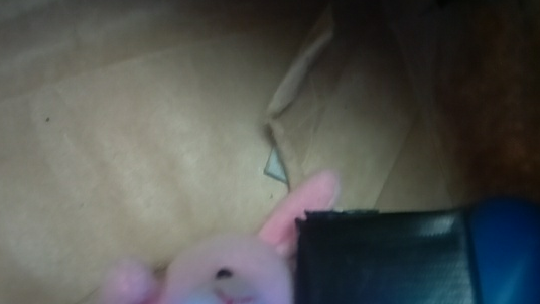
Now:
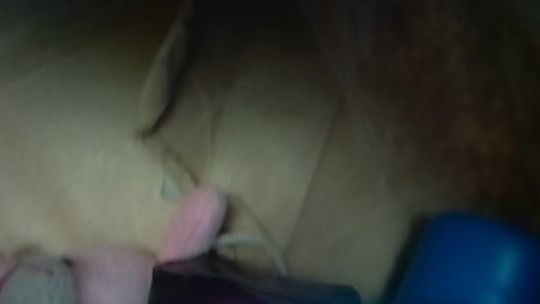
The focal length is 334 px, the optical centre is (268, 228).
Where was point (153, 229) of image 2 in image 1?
[254, 200]
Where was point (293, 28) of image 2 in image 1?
[387, 52]
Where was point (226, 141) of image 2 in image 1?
[324, 134]
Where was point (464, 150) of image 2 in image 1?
[511, 167]
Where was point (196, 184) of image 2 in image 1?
[299, 166]
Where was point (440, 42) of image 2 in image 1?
[505, 81]
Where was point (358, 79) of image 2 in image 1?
[433, 100]
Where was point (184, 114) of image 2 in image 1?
[295, 106]
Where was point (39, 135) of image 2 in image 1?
[166, 103]
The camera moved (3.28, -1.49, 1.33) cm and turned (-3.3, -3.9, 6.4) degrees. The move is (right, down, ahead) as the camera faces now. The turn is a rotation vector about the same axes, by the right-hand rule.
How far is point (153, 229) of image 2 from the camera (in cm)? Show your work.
Same point in image 1: (254, 200)
Lens distortion: small
Corrected for the turn = (254, 200) rotated by (3.3, 3.9, -6.4) degrees = (273, 181)
Shift in x = 273 - 153 = 120 px
Pixels from centre = 273 - 268 = 5 px
Depth = (focal length × move right - pixels from centre × move ahead) / shift = (334 × 3.28 - 5 × 1.33) / 120 = (1095.52 - 6.65) / 120 = 1088.87 / 120 = 9.1 cm
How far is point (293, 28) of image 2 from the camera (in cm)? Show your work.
Same point in image 1: (387, 52)
Lens distortion: too large to triangulate
Depth by eye ≈ 8.8 cm
